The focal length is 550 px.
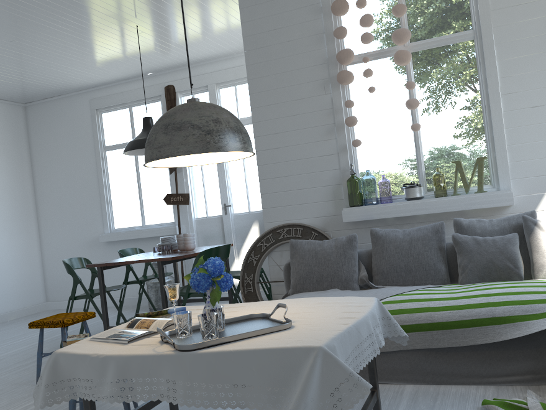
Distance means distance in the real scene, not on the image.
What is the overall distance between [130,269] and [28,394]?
9.11 ft

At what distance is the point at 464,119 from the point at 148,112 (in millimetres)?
5449

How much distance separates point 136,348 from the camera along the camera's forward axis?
2565 millimetres

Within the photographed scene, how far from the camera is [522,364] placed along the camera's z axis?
3.50m

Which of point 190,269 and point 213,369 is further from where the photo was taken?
point 190,269

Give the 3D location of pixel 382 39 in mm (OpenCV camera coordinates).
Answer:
(1042, -1567, 5255)

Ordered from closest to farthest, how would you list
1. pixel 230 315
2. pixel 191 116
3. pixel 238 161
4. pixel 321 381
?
pixel 321 381
pixel 191 116
pixel 230 315
pixel 238 161

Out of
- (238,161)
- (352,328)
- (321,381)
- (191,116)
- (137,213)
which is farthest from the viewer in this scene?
(137,213)

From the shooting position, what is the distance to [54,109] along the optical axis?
9499mm

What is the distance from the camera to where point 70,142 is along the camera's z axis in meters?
9.41

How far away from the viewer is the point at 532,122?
15.6ft

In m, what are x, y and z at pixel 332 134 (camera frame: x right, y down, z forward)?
(0.58, -0.68, 5.38)

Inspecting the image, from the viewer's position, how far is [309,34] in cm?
543

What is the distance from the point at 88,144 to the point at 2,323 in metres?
3.18

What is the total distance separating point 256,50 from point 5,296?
613 centimetres

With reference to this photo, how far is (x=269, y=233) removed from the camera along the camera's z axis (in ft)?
18.3

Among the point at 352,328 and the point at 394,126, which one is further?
the point at 394,126

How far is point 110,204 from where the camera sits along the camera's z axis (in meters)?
9.21

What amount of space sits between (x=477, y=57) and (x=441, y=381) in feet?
9.47

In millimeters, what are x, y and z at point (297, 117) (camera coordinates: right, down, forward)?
(241, -873, 5504)

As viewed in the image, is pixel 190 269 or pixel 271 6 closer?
pixel 271 6

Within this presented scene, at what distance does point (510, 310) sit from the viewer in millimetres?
3592

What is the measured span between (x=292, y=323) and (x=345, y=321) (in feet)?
0.85
